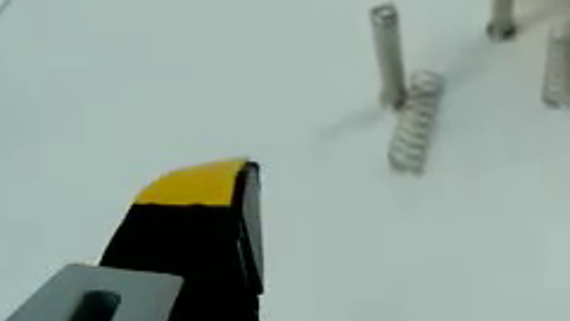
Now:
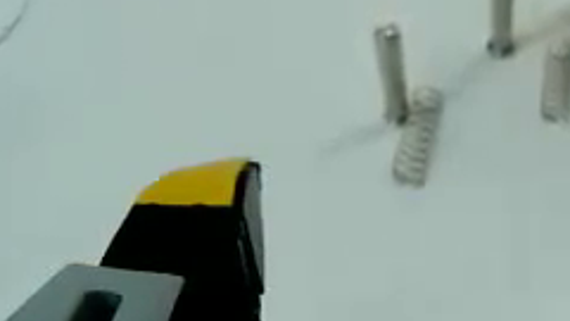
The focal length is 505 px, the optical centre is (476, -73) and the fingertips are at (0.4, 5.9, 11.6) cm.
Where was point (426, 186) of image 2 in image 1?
[424, 174]
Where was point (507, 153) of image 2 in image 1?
[506, 139]
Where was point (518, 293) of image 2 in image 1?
[519, 286]
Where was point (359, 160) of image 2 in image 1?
[357, 146]
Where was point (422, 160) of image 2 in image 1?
[420, 146]
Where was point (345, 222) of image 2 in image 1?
[342, 211]
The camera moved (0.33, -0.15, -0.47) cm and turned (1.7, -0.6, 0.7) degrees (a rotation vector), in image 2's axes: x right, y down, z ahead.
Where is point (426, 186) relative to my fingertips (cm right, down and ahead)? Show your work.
In image 1: (424, 174)
Lens distortion: too large to triangulate
Depth ≈ 20.8 cm
Right of the camera ≈ -2.3 cm
Down from the camera ≈ 11.8 cm
From the fingertips = (right, down, depth) - fingertips = (-2.3, 11.8, 20.8) - (0.4, 5.9, 11.6) = (-2.7, 5.9, 9.2) cm
If I closed now, would that point be between the fingertips? no
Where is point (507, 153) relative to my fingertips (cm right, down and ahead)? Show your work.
In image 1: (506, 139)
Lens distortion: too large to triangulate
Depth ≈ 22.5 cm
Right of the camera ≈ 1.5 cm
Down from the camera ≈ 10.9 cm
From the fingertips = (right, down, depth) - fingertips = (1.5, 10.9, 22.5) - (0.4, 5.9, 11.6) = (1.1, 5.0, 10.9) cm
If I closed now, would that point be between the fingertips? no
